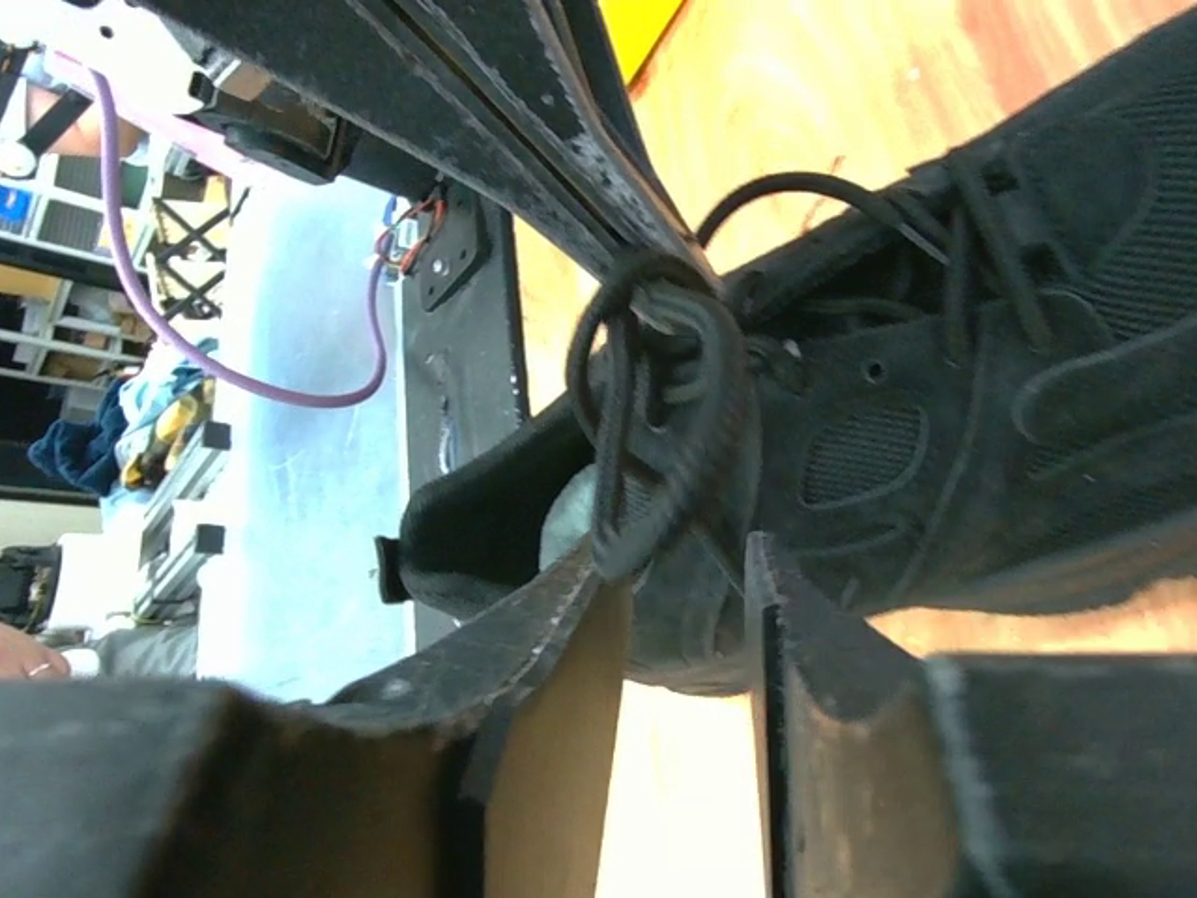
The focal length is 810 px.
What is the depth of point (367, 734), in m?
0.047
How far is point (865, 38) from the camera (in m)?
0.285
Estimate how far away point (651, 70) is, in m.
0.378
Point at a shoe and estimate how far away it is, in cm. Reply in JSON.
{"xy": [1113, 345], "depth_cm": 14.2}
